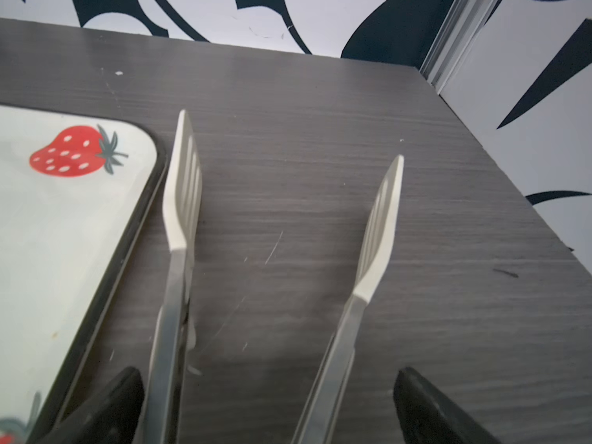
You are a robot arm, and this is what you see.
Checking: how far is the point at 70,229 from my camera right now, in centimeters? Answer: Maybe 14.8 cm.
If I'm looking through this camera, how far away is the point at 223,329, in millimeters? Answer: Maybe 137 mm.
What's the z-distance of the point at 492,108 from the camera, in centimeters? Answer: Approximately 36.9 cm.
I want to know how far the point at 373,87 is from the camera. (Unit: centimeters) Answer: Its depth is about 35.4 cm.
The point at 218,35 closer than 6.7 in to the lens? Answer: No.
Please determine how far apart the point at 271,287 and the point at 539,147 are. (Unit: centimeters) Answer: 34.0 cm
